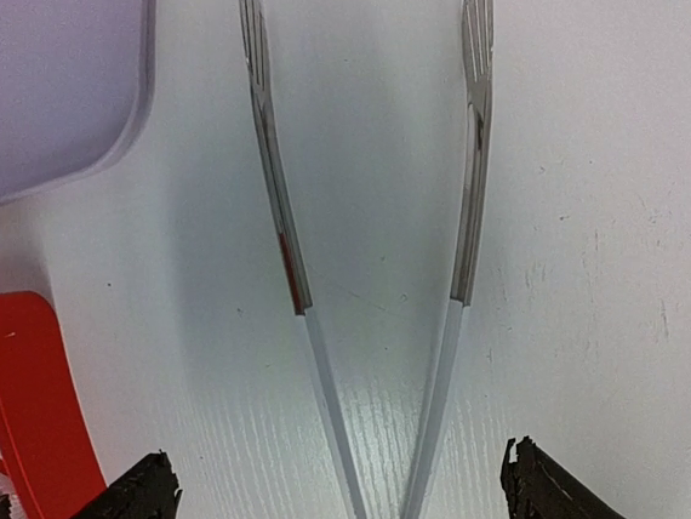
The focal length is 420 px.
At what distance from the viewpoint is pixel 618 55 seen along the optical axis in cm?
16.8

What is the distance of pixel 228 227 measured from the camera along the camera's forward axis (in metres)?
0.173

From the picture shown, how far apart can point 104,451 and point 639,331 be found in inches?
10.93

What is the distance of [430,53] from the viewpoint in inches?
6.72

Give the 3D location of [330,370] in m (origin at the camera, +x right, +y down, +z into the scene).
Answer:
(-0.006, 0.047, 0.172)

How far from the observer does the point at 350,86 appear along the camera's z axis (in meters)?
0.171

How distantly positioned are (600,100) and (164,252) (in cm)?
21.9

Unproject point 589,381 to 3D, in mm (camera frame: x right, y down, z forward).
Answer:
(117, 57, 170)

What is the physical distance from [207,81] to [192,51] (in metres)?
0.020

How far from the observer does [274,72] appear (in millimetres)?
172

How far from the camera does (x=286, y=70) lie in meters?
0.172

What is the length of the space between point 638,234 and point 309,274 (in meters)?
0.159

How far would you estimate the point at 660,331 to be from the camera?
16.9 centimetres

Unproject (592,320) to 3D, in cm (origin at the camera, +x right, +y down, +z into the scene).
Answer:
(11.5, 2.8, 17.0)

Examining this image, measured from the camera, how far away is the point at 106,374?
0.573 ft

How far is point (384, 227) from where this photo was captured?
0.171 m

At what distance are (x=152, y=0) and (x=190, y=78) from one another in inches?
2.25

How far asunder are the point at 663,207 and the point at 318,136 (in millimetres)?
175
